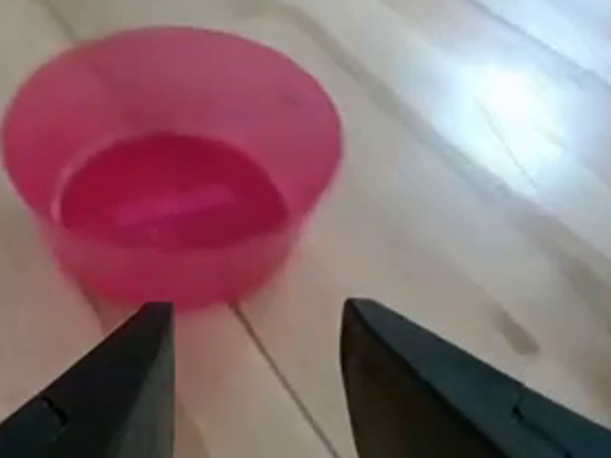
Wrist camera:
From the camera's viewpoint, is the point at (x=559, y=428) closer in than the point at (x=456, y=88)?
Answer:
yep
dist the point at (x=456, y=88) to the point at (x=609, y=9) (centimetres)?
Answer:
About 13.2 cm, straight-line.
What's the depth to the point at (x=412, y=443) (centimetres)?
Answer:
About 8.3 cm.
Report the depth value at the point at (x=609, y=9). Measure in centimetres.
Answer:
Looks like 42.6 cm.
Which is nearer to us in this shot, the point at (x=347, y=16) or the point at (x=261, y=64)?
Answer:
The point at (x=261, y=64) is nearer the lens.
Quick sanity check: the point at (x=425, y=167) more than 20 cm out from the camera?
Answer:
yep
